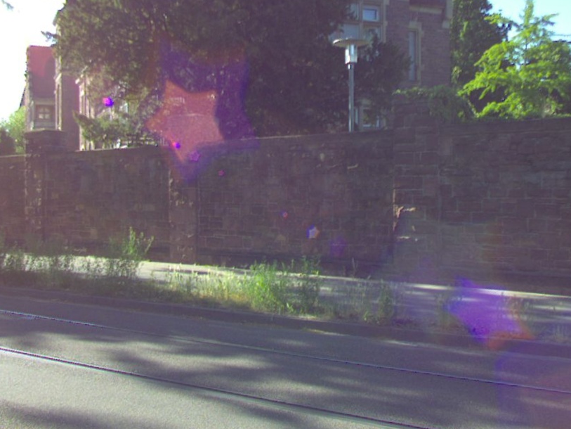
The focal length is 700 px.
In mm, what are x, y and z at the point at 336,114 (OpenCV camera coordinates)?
(1482, -2865, 20638)

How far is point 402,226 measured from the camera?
35.0 ft

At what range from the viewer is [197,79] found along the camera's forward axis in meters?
20.8

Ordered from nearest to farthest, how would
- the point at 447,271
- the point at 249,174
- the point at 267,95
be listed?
the point at 447,271
the point at 249,174
the point at 267,95

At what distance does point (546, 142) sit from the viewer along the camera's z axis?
953 cm

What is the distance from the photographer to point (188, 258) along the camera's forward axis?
1323 centimetres

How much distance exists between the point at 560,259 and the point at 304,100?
10.5 m

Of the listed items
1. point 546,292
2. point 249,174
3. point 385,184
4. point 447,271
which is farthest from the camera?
point 249,174

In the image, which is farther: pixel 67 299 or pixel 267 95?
pixel 267 95

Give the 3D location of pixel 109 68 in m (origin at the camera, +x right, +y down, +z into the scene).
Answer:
(-4.76, -3.82, 18.49)

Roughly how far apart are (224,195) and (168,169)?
1538 mm

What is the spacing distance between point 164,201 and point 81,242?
269 centimetres

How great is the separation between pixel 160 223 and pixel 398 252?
205 inches

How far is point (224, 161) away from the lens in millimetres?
12793

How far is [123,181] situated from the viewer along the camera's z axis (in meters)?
14.4

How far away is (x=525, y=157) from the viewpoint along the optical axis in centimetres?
972

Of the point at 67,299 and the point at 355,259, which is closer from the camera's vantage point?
the point at 67,299

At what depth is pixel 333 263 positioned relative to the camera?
1136cm

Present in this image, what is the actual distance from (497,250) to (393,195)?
1.75 m

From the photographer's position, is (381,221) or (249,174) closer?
(381,221)

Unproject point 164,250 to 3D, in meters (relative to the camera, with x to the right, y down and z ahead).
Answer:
(-2.39, 0.69, 13.73)

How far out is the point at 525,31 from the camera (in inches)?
1700

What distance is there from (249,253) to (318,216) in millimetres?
1572
